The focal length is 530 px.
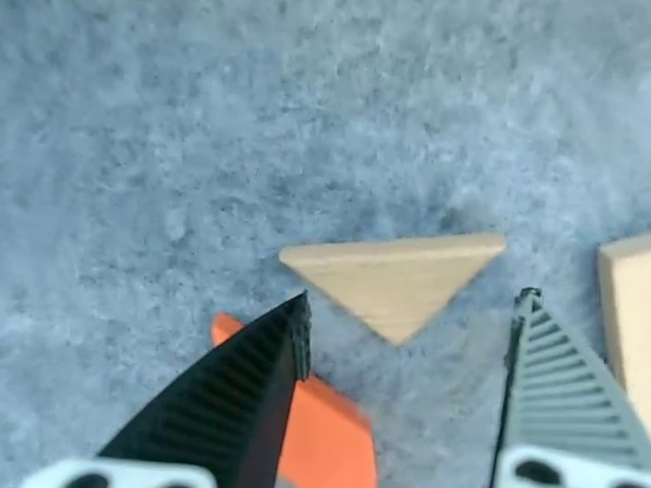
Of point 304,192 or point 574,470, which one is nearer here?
point 574,470

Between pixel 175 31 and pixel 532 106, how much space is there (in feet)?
0.244

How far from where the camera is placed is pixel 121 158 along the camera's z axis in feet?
0.390

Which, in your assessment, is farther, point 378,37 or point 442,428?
point 442,428

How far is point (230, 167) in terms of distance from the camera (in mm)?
118

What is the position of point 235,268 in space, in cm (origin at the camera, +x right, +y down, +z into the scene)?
(-2.1, 0.6, 12.7)

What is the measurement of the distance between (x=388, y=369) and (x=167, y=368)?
0.056 metres

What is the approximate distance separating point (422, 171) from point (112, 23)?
0.232ft

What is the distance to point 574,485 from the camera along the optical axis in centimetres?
7.1

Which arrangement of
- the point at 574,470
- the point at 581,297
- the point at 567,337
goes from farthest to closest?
1. the point at 581,297
2. the point at 567,337
3. the point at 574,470

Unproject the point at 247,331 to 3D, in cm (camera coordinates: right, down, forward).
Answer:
(-1.6, 1.8, 11.1)

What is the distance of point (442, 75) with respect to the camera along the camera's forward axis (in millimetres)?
107

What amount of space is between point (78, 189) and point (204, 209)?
1.14 inches

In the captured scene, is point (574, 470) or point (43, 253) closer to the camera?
point (574, 470)

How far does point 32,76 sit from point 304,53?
0.058 m

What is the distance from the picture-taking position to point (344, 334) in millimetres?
132

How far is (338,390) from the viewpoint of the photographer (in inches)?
5.42

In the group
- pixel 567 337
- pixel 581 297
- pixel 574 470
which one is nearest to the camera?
pixel 574 470

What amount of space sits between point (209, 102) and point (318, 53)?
2.5cm

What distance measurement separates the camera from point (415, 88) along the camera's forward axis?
0.356 ft

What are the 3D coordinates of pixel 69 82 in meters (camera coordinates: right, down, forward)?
(-0.054, -0.034, 0.113)

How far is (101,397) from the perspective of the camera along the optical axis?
0.143 metres

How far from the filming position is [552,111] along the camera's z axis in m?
0.108
